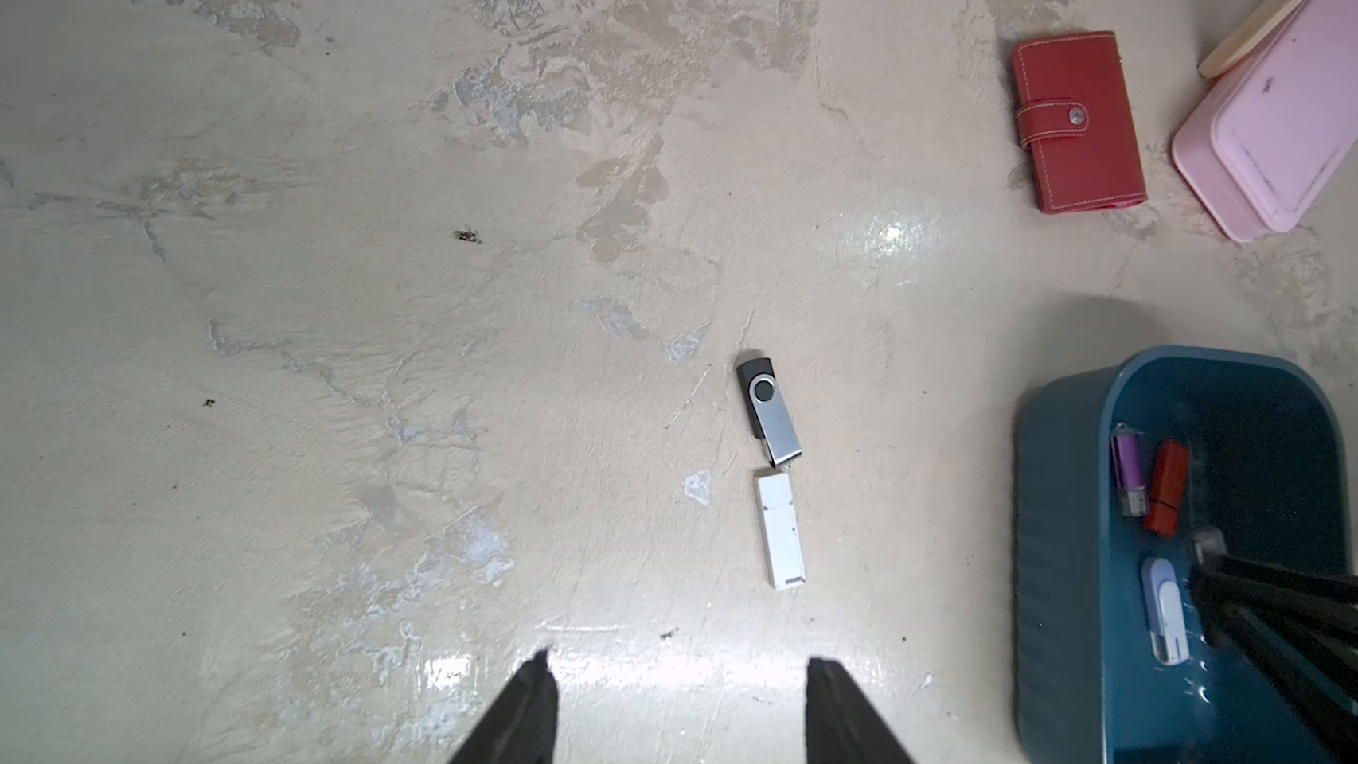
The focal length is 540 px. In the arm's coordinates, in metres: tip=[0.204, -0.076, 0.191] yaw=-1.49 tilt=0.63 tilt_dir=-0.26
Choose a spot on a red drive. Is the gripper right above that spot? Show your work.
Red drive: at (1168, 482)
Spot straight below the gripper: (610, 538)
Gap right in the picture ~ 0.347 m
Gap up in the picture ~ 0.022 m
Picture right, in the arm's axes = (cos(yaw), sin(yaw)) = (cos(-1.49), sin(-1.49)) = (0.081, -0.997)
Picture up, in the arm's axes = (-sin(yaw), cos(yaw)) = (0.997, 0.081)
Move = gap right * picture right + gap up * picture up = 0.347 * (0.081, -0.997) + 0.022 * (0.997, 0.081) = (0.050, -0.344) m
Target = tip + move = (0.204, -0.076) + (0.050, -0.344) = (0.254, -0.420) m
Distance to move = sqrt(0.050**2 + (-0.344)**2) = 0.348 m
Lined up (within 0.02 m)? 0.348 >= 0.02, so no
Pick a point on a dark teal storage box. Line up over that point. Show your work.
Dark teal storage box: at (1184, 758)
Spot straight below the gripper: (610, 538)
Gap right in the picture ~ 0.354 m
Gap up in the picture ~ -0.136 m
Picture right, in the arm's axes = (cos(yaw), sin(yaw)) = (cos(-1.49), sin(-1.49)) = (0.081, -0.997)
Picture up, in the arm's axes = (-sin(yaw), cos(yaw)) = (0.997, 0.081)
Move = gap right * picture right + gap up * picture up = 0.354 * (0.081, -0.997) + (-0.136) * (0.997, 0.081) = (-0.107, -0.364) m
Target = tip + move = (0.204, -0.076) + (-0.107, -0.364) = (0.097, -0.440) m
Distance to move = sqrt((-0.107)**2 + (-0.364)**2) = 0.379 m
Lined up before the move (within 0.02 m)? 0.379 >= 0.02, so no
